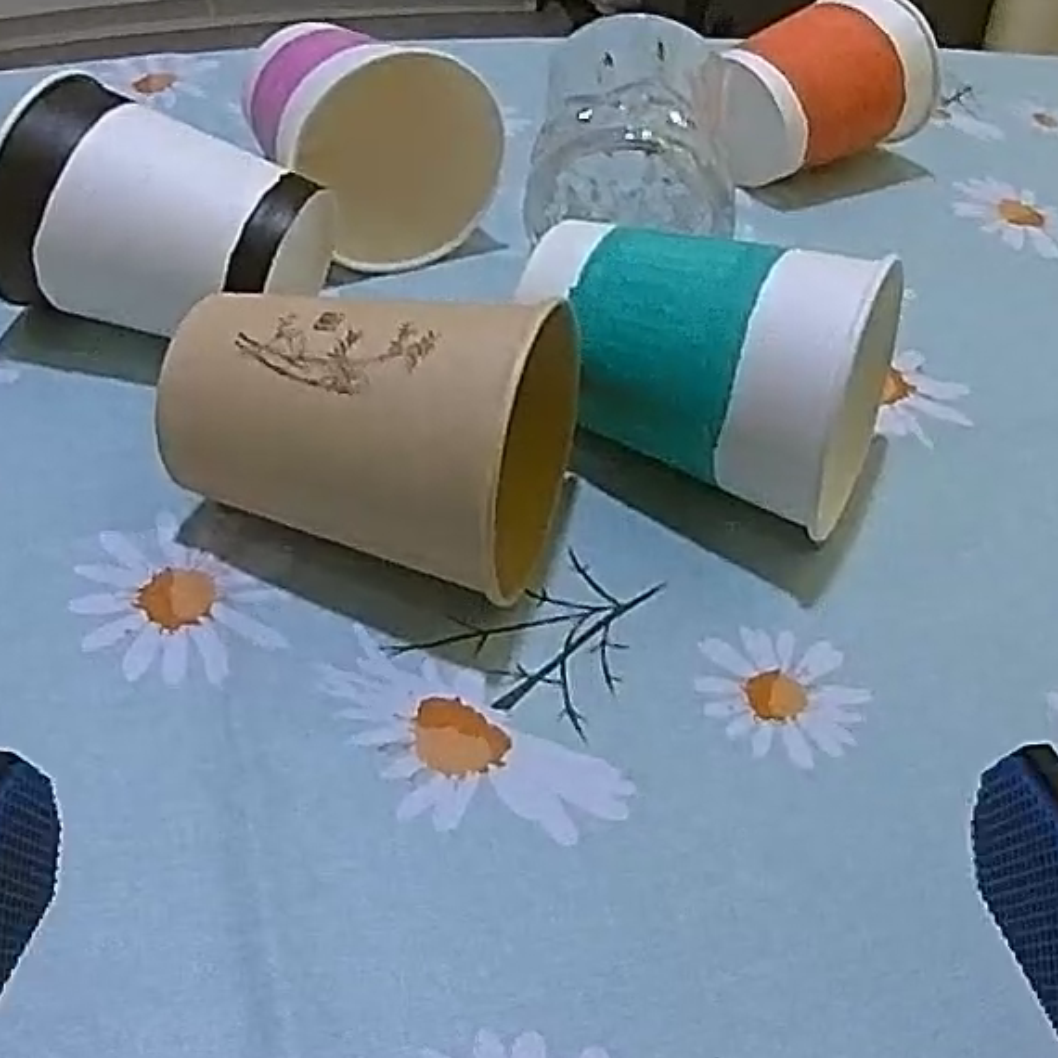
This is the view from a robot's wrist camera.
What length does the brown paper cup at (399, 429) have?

~0.103 m

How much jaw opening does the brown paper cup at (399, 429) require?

~0.057 m

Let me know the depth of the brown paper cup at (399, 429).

~0.239 m

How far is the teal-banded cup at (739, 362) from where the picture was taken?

~0.268 m

